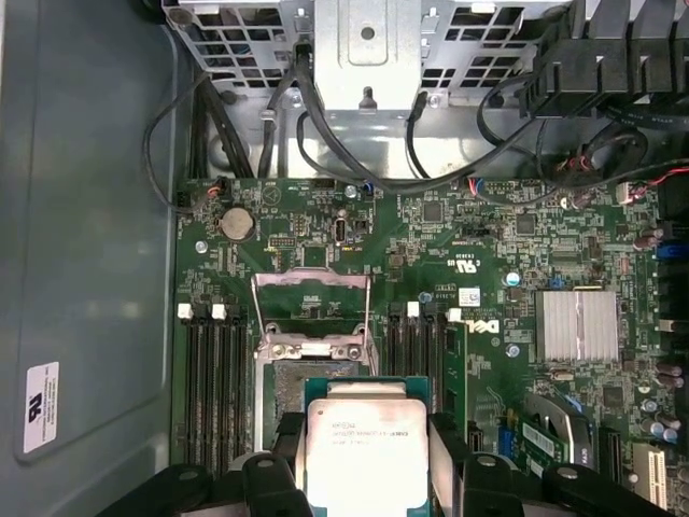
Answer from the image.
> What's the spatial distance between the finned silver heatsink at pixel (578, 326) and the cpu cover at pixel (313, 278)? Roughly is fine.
Measured in 3D, the distance from the finned silver heatsink at pixel (578, 326) to the cpu cover at pixel (313, 278) is 0.16 meters.
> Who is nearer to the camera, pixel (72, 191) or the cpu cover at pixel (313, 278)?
Between pixel (72, 191) and the cpu cover at pixel (313, 278), the one that comes first in depth is pixel (72, 191).
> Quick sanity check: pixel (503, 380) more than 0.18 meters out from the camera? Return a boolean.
true
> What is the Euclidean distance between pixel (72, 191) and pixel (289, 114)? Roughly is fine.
The segment joining pixel (72, 191) and pixel (289, 114) has a length of 0.16 meters.
